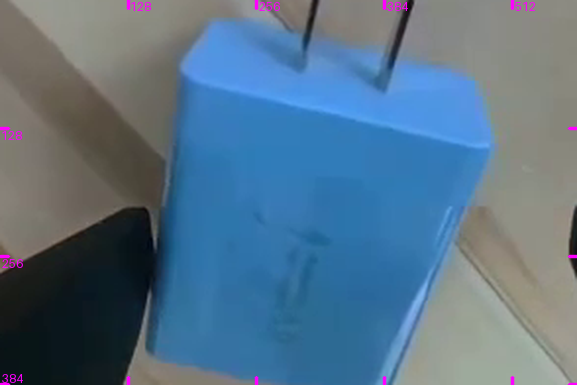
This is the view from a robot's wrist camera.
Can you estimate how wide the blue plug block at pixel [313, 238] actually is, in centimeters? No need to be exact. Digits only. 4
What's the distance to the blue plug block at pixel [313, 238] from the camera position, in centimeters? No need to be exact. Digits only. 10
